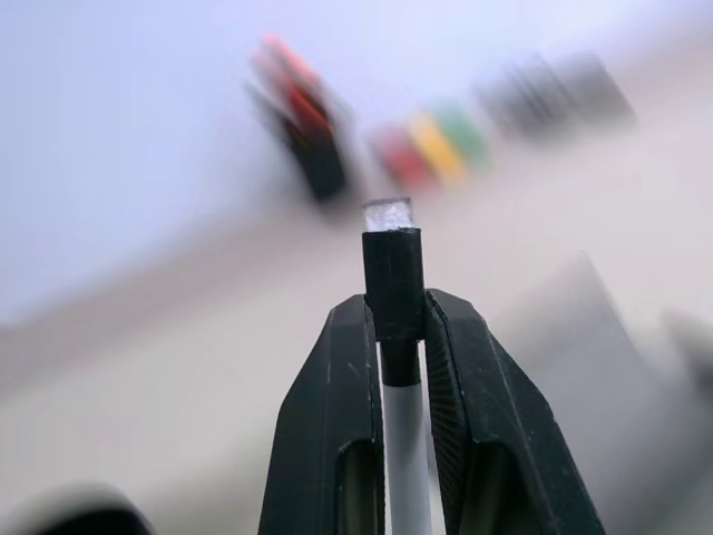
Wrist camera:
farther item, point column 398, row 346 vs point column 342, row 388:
point column 398, row 346
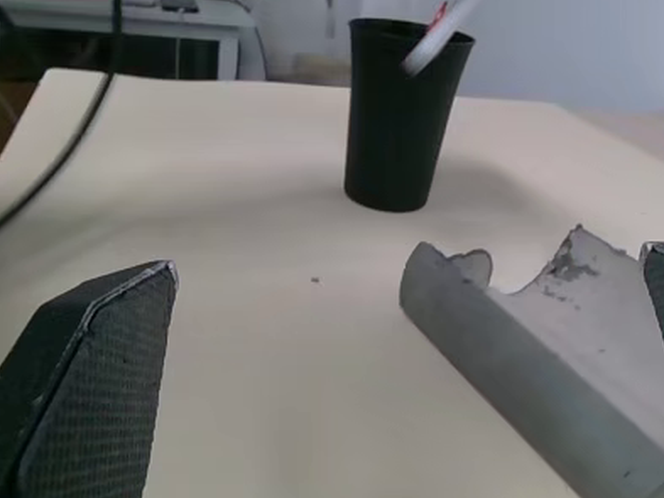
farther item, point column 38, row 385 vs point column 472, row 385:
point column 472, row 385
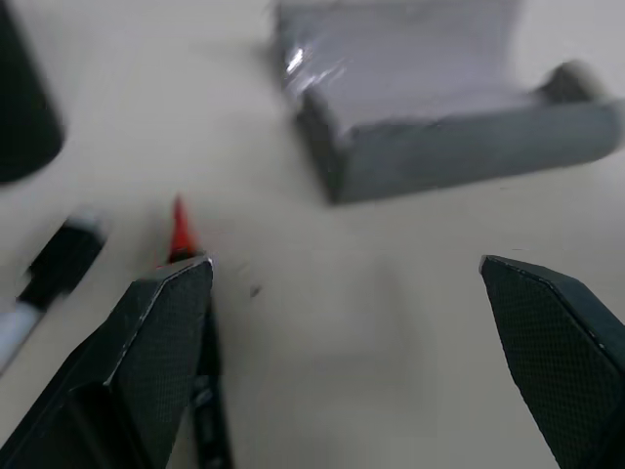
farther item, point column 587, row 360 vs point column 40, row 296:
point column 40, row 296
